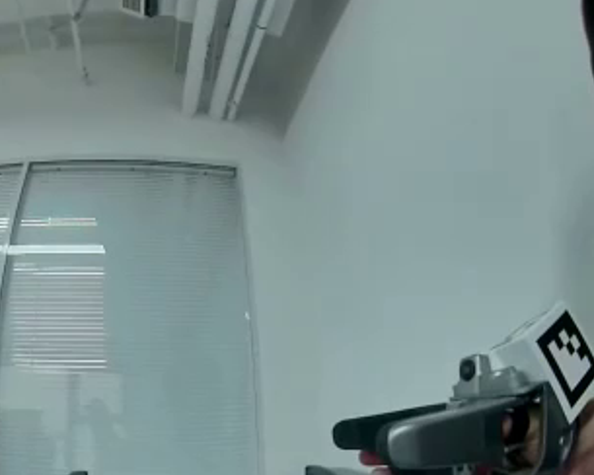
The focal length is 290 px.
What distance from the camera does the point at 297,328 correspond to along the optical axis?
1.22 m

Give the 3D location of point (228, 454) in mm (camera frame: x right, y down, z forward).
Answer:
(-207, 788, 865)

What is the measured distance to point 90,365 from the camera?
0.81 meters

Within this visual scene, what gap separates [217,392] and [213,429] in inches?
5.66

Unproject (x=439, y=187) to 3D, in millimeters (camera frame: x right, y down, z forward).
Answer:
(375, -140, 821)

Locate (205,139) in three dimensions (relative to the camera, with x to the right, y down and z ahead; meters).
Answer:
(-0.454, -0.539, 1.550)

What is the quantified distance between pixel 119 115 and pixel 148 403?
1485mm

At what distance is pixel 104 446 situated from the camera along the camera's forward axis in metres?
0.68

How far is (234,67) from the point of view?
1.47m

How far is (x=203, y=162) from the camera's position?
4.760 ft

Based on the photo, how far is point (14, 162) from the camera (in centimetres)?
105.3

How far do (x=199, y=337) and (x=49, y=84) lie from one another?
1.80 metres

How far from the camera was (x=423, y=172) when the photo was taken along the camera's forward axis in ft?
2.86

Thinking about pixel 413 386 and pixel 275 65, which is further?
pixel 275 65

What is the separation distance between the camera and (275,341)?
114.7 centimetres

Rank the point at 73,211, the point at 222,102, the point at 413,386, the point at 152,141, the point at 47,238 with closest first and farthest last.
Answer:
the point at 413,386 → the point at 47,238 → the point at 73,211 → the point at 152,141 → the point at 222,102

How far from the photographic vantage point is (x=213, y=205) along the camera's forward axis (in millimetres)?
1392

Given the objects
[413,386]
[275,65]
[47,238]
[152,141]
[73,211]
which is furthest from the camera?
[275,65]

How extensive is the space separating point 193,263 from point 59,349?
2.152 ft

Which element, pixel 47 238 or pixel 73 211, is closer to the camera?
pixel 47 238

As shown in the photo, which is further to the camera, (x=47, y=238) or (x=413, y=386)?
(x=47, y=238)

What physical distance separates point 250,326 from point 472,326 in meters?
0.80

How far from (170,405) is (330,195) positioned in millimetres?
1047
